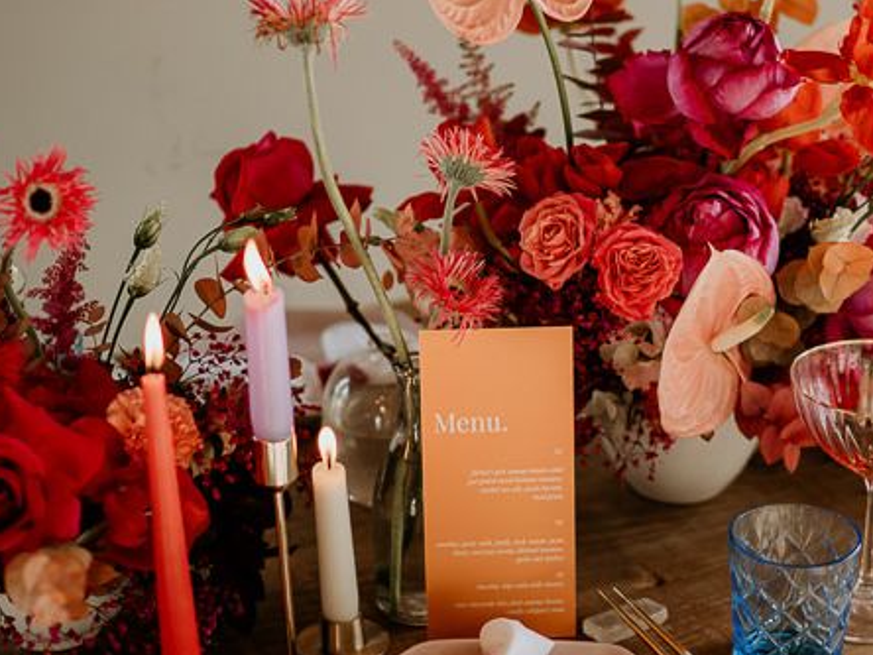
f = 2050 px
(1) Need depth of the orange taper candle near column 172, row 549 from the camera. In m, please.
Solution: 1.22
(2) what's the real distance the red floral arrangement near column 636, row 154 to the orange taper candle near column 172, row 549
In m, please.
Solution: 0.45
(3) Report the depth value at the orange menu card near column 498, row 476. In m, please.
Solution: 1.37
